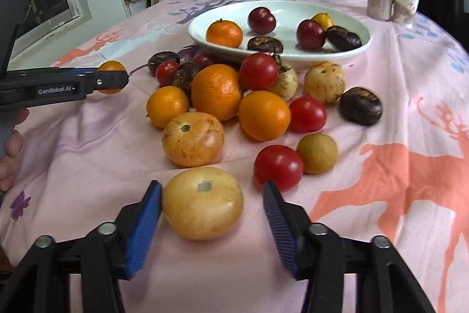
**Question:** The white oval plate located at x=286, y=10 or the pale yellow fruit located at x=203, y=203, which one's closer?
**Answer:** the pale yellow fruit

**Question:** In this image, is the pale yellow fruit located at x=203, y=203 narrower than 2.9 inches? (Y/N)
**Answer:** Y

